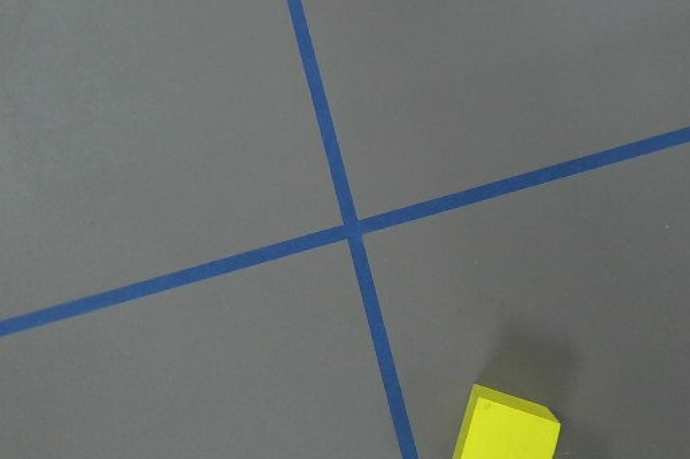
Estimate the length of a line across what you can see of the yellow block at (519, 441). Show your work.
Real span ≈ 5.3 cm
Edges: (462, 426), (553, 451)
Span in the image = √((553 − 462)² + (451 − 426)²) = 94 px
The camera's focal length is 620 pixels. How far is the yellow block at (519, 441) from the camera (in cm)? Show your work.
Distance from the camera = focal length × real span / span in the image = 620 × 5.3 / 94 = 35.0 cm
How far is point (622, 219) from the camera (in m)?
0.42
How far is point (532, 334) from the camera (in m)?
0.41
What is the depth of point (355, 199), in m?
0.43
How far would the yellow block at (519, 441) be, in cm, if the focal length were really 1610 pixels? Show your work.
Distance from the camera = focal length × real span / span in the image = 1610 × 5.3 / 94 = 90.8 cm
